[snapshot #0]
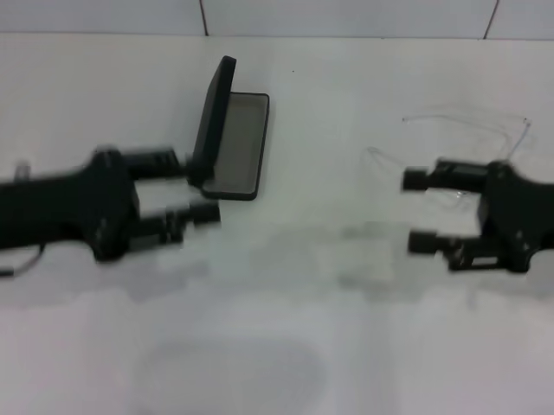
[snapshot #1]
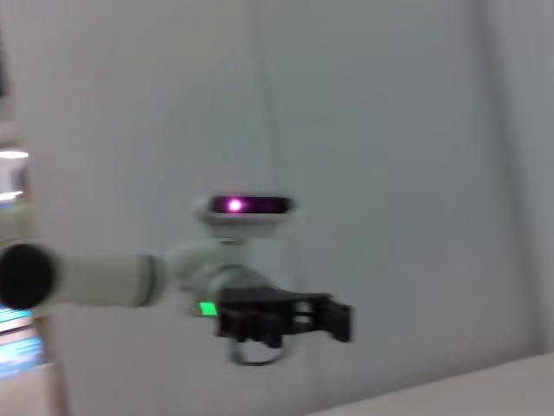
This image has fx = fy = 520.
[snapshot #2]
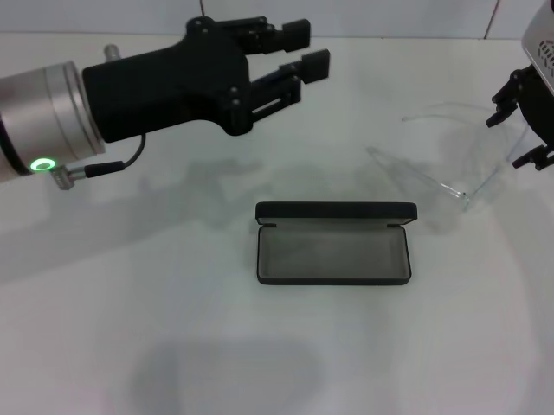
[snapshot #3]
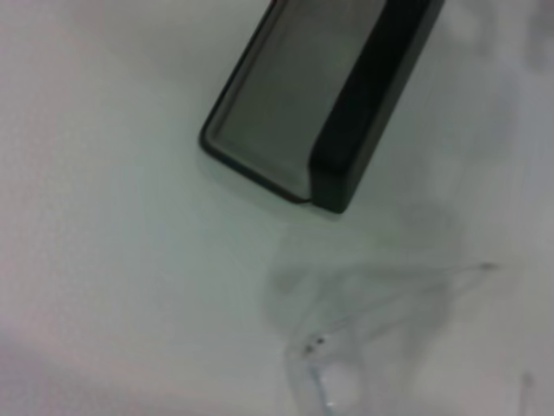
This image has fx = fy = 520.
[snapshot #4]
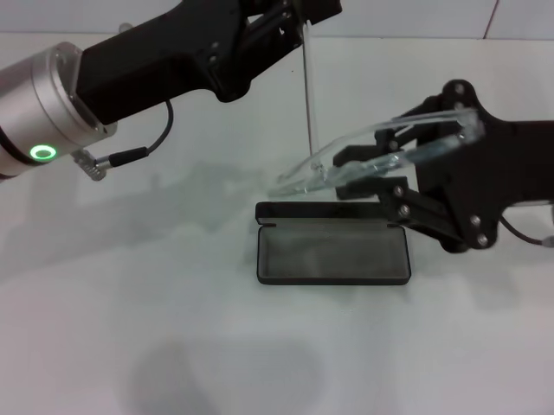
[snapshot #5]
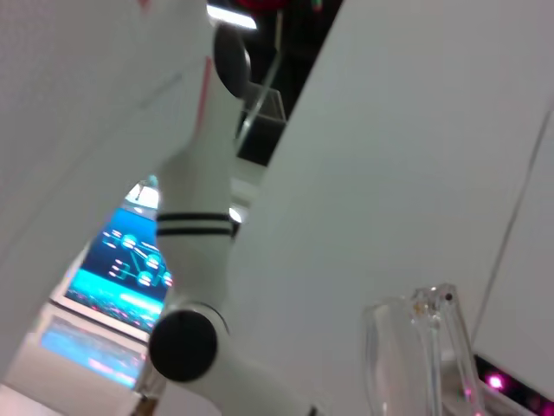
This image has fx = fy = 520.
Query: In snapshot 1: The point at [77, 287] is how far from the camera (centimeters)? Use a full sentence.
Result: The point at [77, 287] sits 51.9 cm from the camera.
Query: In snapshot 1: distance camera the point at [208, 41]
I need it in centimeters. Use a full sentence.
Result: In camera coordinates, the point at [208, 41] has a depth of 85.0 cm.
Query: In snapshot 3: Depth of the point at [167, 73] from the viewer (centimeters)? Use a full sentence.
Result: Looking through the camera, the point at [167, 73] is about 26.3 cm away.
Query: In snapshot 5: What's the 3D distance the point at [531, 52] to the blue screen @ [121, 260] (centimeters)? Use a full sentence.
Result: Going straight from the point at [531, 52] to the blue screen @ [121, 260] covers 482.0 cm.
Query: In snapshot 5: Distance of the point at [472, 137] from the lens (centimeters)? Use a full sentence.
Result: The distance from the camera to the point at [472, 137] is 87.0 cm.
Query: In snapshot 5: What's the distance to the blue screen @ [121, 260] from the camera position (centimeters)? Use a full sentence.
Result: Looking through the camera, the blue screen @ [121, 260] is about 521.1 cm away.
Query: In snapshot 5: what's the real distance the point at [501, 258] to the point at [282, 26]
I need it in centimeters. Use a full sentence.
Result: The straight-line distance between the point at [501, 258] and the point at [282, 26] is 360.4 cm.
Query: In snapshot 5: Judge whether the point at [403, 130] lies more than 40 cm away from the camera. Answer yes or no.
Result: yes
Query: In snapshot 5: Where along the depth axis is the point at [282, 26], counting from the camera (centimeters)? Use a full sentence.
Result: Judging by eye, the point at [282, 26] is 406.2 cm from the camera.
